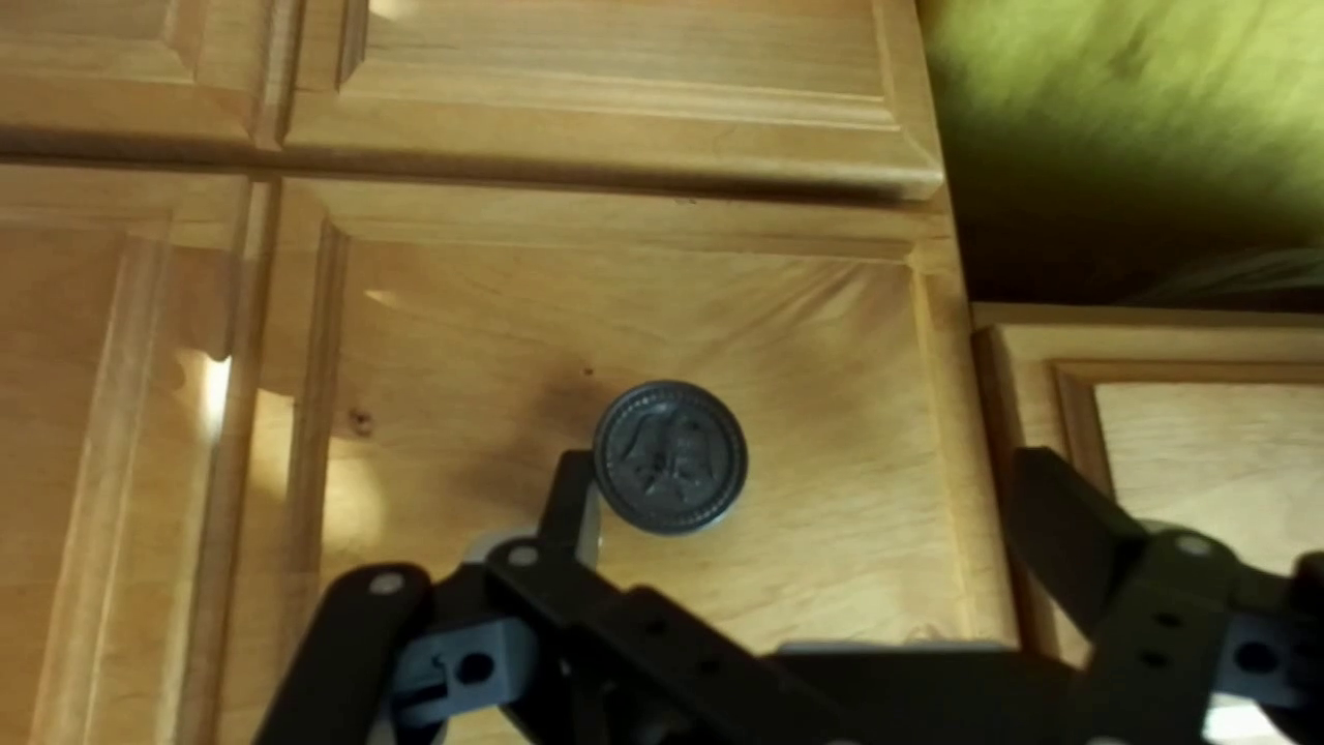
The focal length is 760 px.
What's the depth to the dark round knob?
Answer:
The depth is 14.9 centimetres.
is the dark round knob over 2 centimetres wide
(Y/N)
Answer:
Y.
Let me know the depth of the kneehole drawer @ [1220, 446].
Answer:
Roughly 18.5 centimetres.
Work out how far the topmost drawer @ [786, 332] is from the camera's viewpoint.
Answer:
18.3 centimetres or so.
